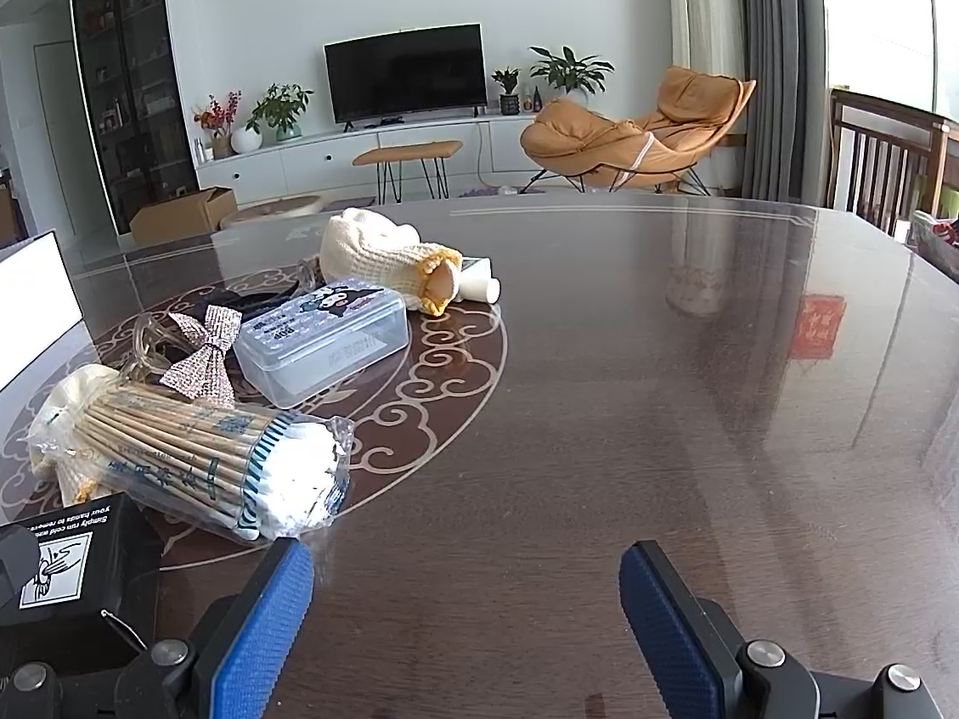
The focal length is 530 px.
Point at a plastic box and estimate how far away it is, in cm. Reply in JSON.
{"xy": [326, 335], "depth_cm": 26.8}
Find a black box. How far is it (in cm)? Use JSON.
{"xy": [100, 553], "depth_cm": 14.8}
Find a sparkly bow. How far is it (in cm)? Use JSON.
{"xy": [199, 377], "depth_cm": 23.0}
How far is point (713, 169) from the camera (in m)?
2.414
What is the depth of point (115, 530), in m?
0.157
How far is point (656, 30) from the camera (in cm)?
218.3
